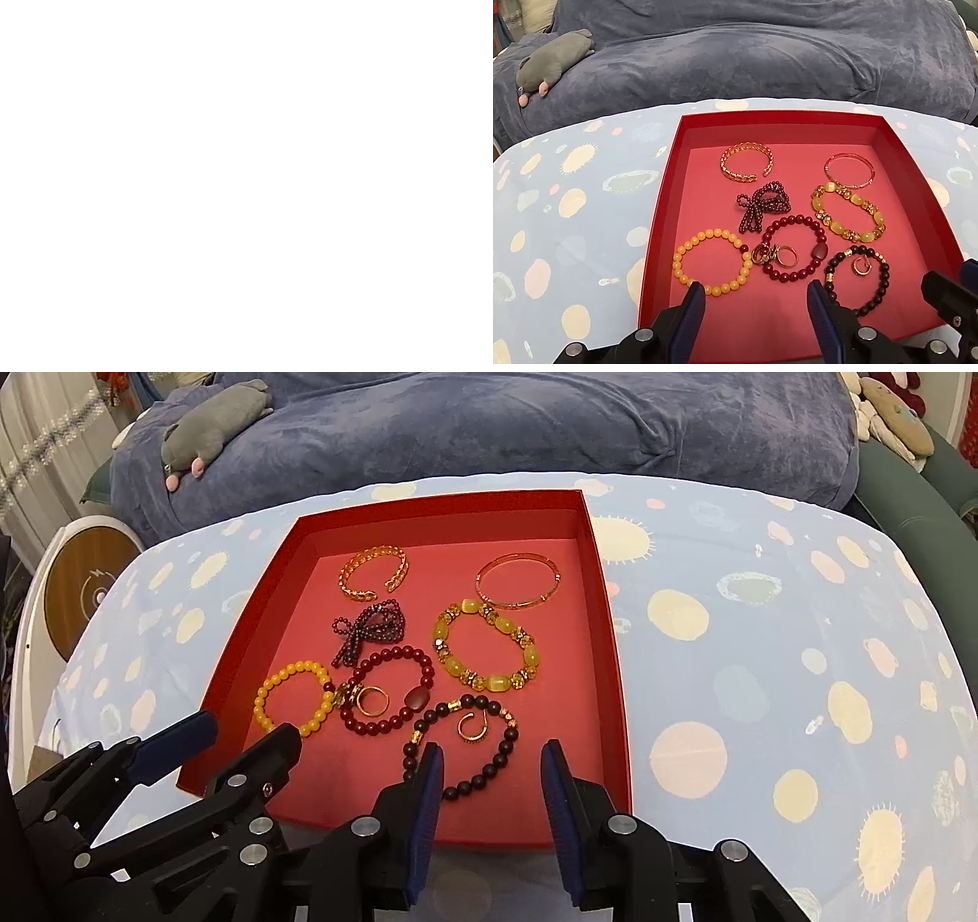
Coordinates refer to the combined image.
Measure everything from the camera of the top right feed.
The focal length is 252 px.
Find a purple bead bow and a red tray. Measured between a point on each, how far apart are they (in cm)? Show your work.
Purple bead bow: pixel (764, 207), depth ≈ 23.1 cm
Red tray: pixel (664, 216), depth ≈ 19.5 cm
Difference across the image ≈ 8.3 cm
Depth difference = 23.1 - 19.5 = 3.6 cm
Straight-line distance = √(difference across the image² + depth difference²) = √(8.3² + 3.6²) = 9.0 cm
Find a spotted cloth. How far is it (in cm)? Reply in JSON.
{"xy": [550, 216], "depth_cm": 23.8}
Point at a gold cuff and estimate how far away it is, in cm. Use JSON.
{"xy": [747, 161], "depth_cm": 27.6}
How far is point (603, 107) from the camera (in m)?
0.672
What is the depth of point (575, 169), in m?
0.285
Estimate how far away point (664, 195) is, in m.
0.198
